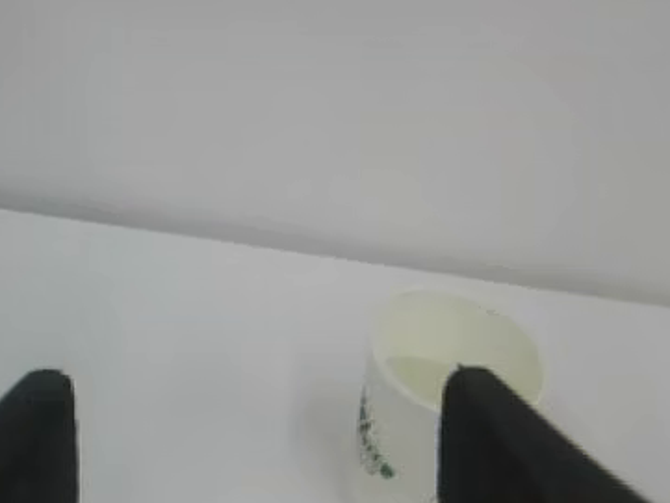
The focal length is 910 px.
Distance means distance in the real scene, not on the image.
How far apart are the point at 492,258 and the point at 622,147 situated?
4.80 inches

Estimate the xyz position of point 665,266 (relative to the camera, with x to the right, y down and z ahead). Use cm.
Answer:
(23.7, 1.0, 69.6)

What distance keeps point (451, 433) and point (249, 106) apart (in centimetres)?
50.9

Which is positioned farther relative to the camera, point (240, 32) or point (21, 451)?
point (240, 32)

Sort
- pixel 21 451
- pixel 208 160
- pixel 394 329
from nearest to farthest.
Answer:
pixel 21 451 < pixel 394 329 < pixel 208 160

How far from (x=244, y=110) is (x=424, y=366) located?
231mm

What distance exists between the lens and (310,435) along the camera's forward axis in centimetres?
52.5

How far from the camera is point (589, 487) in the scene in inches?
3.57

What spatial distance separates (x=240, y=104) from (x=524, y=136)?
19.1 centimetres

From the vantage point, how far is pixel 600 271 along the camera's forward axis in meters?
0.699

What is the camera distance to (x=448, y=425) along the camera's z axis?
0.117m

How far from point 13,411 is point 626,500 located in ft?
0.206

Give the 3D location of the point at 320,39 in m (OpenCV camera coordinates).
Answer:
(-0.009, -0.134, 0.575)

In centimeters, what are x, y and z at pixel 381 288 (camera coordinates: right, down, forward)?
(3.2, 2.6, 64.5)

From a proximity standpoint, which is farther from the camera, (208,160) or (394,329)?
(208,160)

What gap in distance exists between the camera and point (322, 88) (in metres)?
0.597

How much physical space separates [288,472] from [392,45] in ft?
0.880

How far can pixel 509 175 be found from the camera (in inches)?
25.36

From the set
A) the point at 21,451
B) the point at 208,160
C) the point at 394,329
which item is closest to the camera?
the point at 21,451

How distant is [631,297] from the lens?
71.6cm

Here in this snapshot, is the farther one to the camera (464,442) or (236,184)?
(236,184)

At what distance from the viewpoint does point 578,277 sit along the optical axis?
2.304 feet

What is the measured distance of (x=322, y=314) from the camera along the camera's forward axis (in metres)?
0.610
